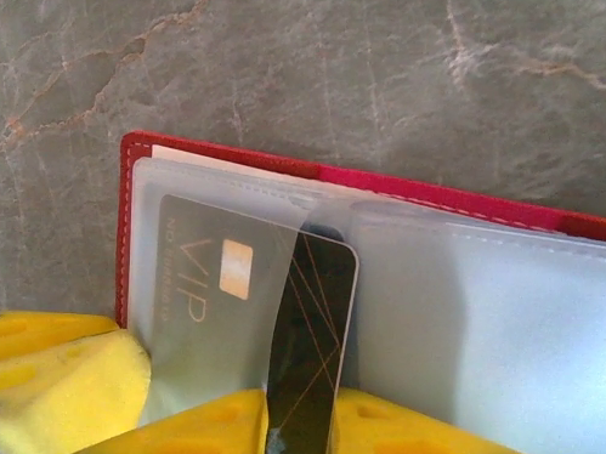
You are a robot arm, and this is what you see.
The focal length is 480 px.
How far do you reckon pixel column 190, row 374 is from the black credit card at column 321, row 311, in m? 0.042 m
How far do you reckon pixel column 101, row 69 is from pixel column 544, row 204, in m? 0.121 m
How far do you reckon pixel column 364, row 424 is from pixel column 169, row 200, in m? 0.064 m
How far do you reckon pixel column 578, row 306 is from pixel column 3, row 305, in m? 0.185 m
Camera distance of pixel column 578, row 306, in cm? 6.8 cm
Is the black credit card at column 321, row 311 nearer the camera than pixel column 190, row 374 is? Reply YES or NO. YES
